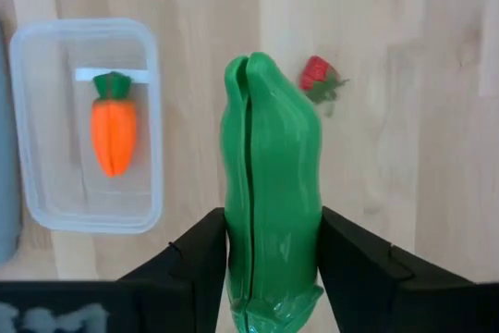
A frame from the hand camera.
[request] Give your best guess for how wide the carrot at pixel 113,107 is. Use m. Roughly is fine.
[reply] 0.04
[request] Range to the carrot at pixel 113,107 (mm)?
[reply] 261
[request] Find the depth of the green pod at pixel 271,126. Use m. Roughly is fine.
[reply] 0.09
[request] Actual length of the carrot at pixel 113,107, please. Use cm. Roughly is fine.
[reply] 9
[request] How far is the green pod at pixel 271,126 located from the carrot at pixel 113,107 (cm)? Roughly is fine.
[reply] 22
